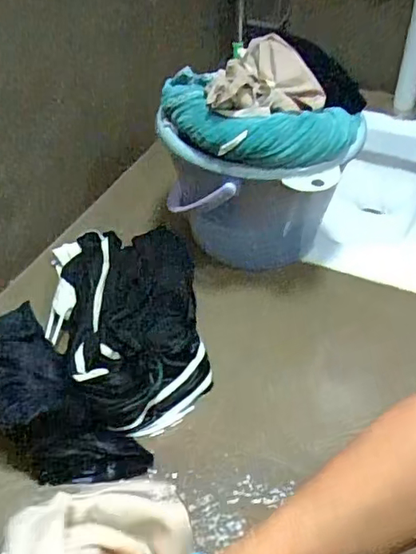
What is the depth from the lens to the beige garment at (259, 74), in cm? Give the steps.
Edge pixels: (206, 91), (324, 91)
Real size across the view ≈ 15.9 cm
Apparent size = 324 − 206 = 118 px
Focal length ≈ 540 px
Distance from the camera = focal length × real size ÷ apparent size = 540 × 15.9 ÷ 118 = 72.8 cm
